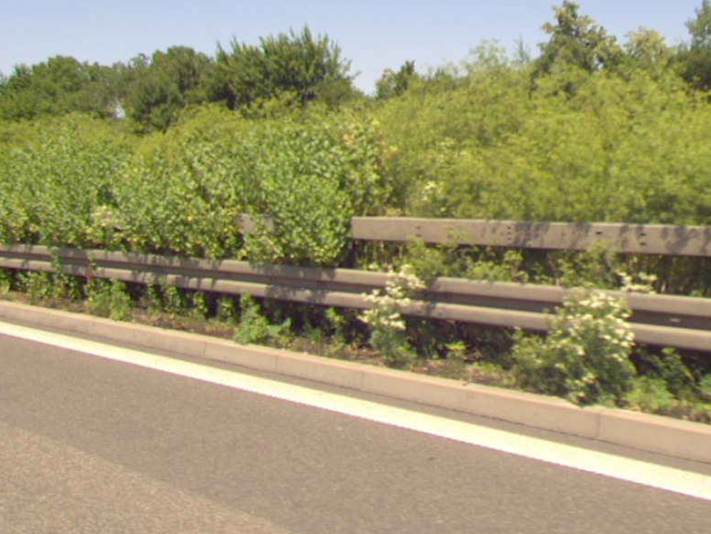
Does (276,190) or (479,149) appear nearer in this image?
(479,149)

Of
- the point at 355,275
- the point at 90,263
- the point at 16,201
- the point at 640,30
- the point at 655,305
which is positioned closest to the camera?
the point at 655,305

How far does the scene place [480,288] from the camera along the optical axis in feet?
21.2

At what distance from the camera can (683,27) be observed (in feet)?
109

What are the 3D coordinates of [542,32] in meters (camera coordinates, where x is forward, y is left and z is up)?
(39.09, -8.32, 10.11)

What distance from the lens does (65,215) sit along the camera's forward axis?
10.7m

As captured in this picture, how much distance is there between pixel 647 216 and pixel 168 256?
582 cm

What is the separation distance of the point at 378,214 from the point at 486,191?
39.7 inches

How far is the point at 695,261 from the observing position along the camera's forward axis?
6004 millimetres

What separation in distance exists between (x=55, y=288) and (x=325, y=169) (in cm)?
452

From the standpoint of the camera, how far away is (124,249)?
10517mm

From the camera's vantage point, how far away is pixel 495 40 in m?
7.89

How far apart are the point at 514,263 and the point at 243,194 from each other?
323 cm

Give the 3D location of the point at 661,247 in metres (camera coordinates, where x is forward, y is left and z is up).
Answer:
(5.88, -2.03, 0.12)

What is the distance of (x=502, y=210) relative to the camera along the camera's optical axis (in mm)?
6724

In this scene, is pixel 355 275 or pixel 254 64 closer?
pixel 355 275

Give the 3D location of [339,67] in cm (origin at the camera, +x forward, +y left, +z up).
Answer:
(5328, 92, 1146)

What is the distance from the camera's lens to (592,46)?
127 feet

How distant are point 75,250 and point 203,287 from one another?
311 cm

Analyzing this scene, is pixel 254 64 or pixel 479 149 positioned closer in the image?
pixel 479 149

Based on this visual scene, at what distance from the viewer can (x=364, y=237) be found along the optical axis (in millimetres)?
7624

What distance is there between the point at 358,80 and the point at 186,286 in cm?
4382

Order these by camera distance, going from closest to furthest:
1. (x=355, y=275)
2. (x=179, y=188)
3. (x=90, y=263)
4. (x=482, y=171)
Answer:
(x=482, y=171), (x=355, y=275), (x=179, y=188), (x=90, y=263)
